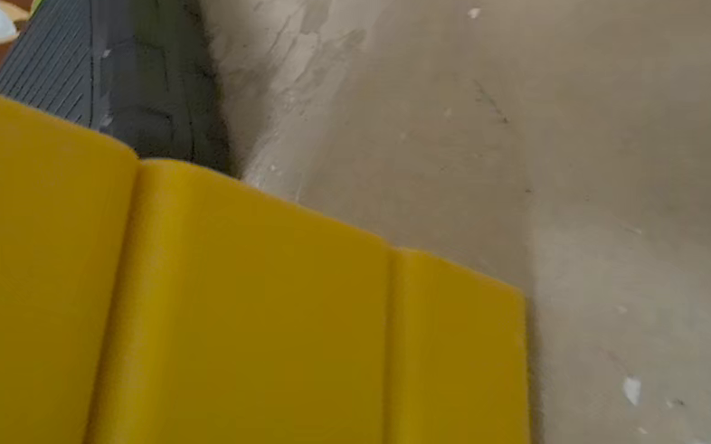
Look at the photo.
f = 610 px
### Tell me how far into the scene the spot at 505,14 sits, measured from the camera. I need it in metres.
Roughly 0.263 m

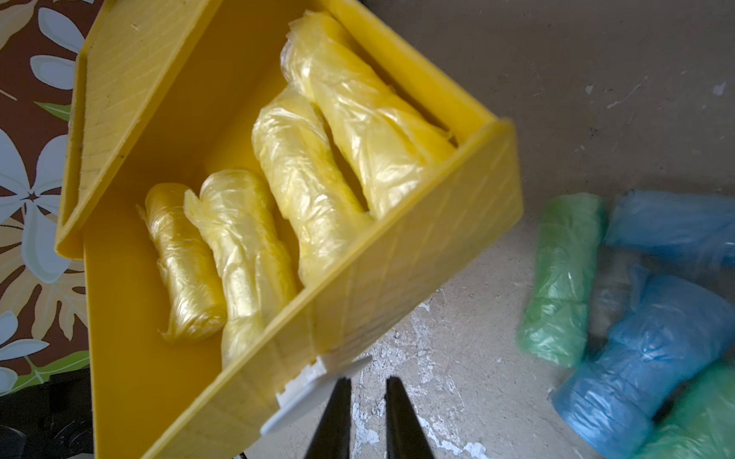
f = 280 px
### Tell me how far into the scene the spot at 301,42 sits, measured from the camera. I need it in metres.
Roughly 0.114 m

